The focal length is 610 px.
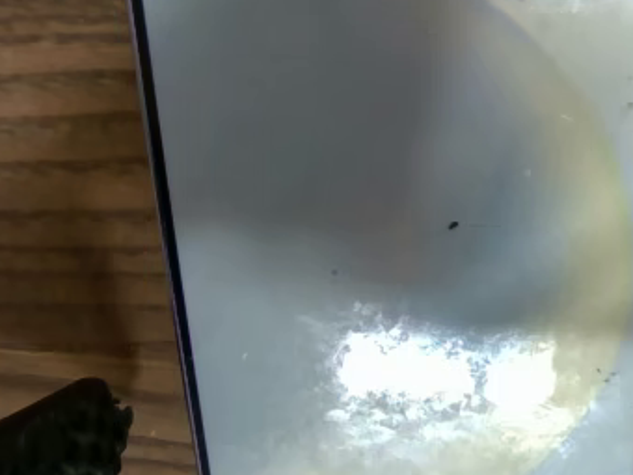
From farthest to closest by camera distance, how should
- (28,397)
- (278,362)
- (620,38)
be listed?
(28,397), (278,362), (620,38)

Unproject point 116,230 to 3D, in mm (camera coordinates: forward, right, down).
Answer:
(99, -30, -1)

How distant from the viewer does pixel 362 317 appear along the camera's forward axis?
0.087 meters

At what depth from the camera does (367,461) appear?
0.096 meters

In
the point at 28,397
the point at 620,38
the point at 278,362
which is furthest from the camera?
the point at 28,397

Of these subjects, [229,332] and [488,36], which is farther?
[229,332]

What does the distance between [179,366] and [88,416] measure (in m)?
0.016

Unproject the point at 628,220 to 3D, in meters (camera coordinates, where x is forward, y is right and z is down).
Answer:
(0.076, 0.042, -0.002)

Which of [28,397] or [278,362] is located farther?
[28,397]

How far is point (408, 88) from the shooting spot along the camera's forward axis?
0.241 feet

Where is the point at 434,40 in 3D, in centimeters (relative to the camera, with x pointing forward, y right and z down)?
(7.1, 1.4, -2.4)

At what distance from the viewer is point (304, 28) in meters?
0.073

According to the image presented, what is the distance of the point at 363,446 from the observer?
3.76 inches

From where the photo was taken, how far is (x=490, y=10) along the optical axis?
0.225 feet

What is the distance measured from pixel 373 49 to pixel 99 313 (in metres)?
0.064

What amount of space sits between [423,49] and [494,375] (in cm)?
4.7

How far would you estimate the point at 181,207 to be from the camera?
91mm

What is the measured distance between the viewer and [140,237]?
0.099 meters

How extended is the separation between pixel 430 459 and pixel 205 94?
0.063 m

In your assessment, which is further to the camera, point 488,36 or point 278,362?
point 278,362

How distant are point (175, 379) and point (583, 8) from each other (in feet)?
0.284

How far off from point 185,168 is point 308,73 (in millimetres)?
23

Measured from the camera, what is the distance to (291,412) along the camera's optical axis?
96mm
